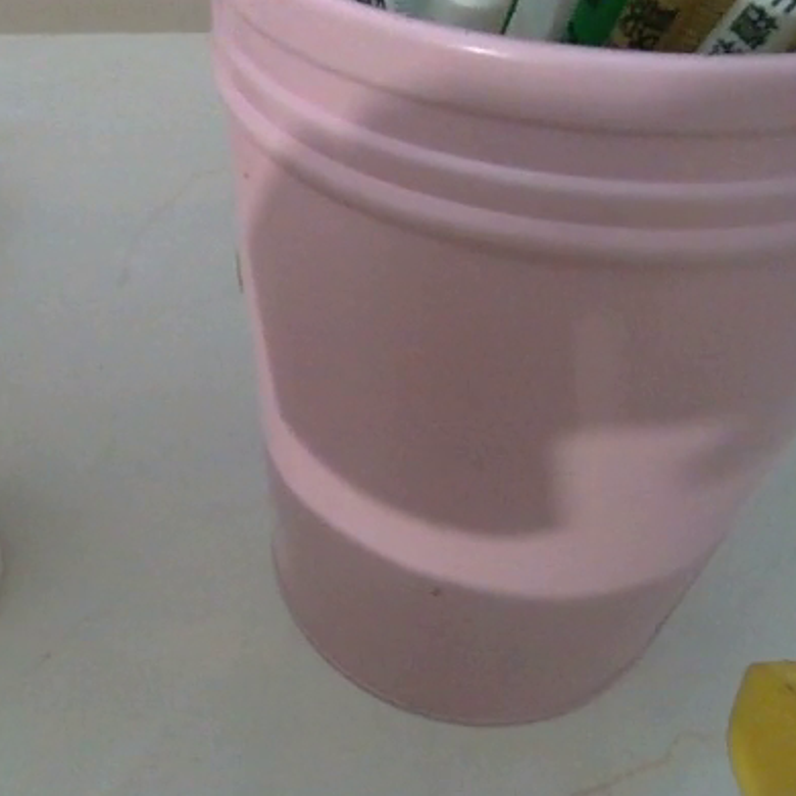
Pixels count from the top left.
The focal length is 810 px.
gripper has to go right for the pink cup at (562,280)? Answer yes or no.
yes
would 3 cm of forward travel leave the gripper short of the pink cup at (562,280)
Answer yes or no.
no
